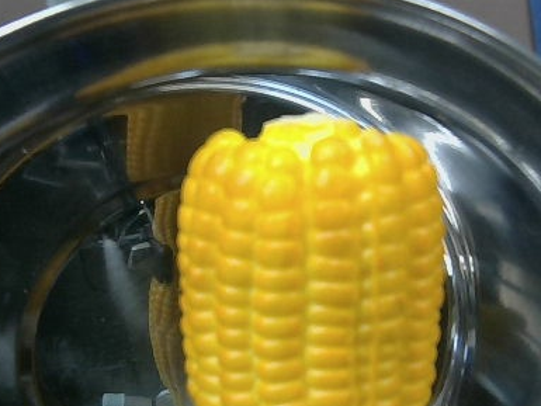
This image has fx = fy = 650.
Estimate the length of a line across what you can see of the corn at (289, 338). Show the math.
Physical span ≈ 5.0 cm
Edges: (184, 338), (437, 338)
Span in the image = 437 − 184 = 253 px
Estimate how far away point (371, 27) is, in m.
0.139
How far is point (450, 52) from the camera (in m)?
0.142
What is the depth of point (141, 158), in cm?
20.4
